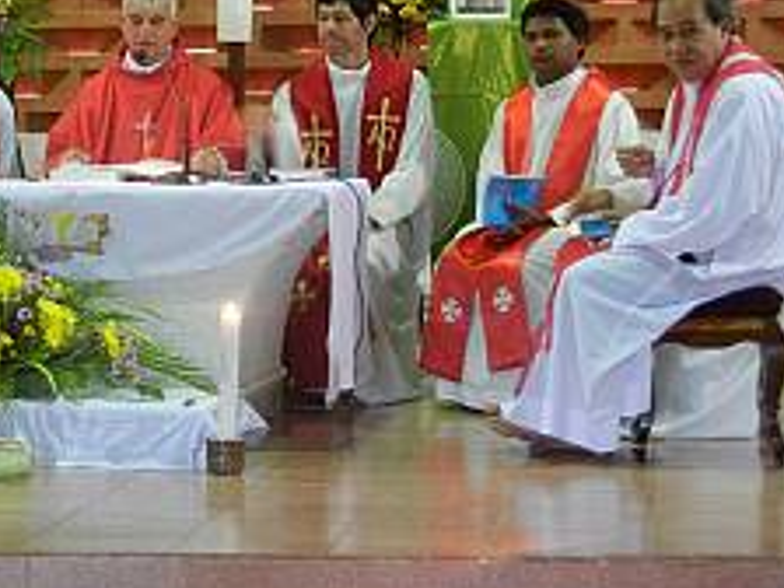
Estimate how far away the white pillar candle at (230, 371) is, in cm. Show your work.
Edges: (231, 300), (228, 441)
Real size ≈ 38.3 cm
Apparent size = √((231 − 228)² + (441 − 300)²) = 141 px
Focal length ≈ 2780 px
Depth = focal length × real size ÷ apparent size = 2780 × 38.3 ÷ 141 = 755.1 cm
